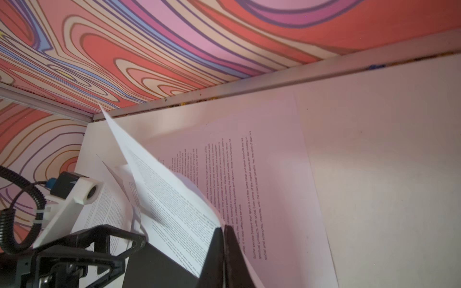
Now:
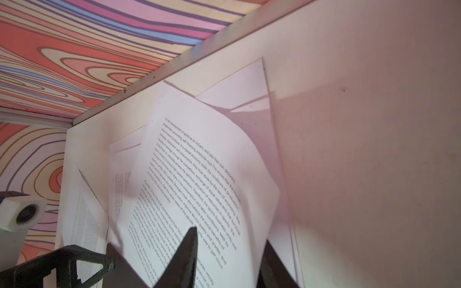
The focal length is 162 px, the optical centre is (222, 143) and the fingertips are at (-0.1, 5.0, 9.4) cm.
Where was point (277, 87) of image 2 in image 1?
[310, 127]
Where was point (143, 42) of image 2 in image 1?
[199, 67]
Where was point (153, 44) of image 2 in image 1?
[206, 70]
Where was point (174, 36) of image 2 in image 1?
[229, 69]
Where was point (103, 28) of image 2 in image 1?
[168, 49]
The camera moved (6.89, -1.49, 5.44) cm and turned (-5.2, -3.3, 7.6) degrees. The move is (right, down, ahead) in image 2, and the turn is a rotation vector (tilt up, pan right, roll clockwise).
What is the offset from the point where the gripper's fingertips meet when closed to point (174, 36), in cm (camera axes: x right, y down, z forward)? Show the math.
Same point in image 1: (229, 69)
Lens distortion: small
Without the rotation = (229, 69) rotated by (5.2, 3.3, -7.6) degrees = (228, 49)
Shift in x = 228 - 174 = 54 px
Pixels from centre = 228 - 222 = 6 px
Depth = (focal length · move right - pixels from centre · move ahead) / shift = (162 · 6.89 - 6 · 5.44) / 54 = (1116.18 - 32.64) / 54 = 1083.54 / 54 = 20.1 cm
Right of the camera ≈ -5.9 cm
Down from the camera ≈ -12.5 cm
Offset = (right, down, depth) - fingertips = (-5.9, -12.5, 20.1) - (-0.1, 5.0, 9.4) = (-5.8, -17.5, 10.7) cm
Between the fingers? no
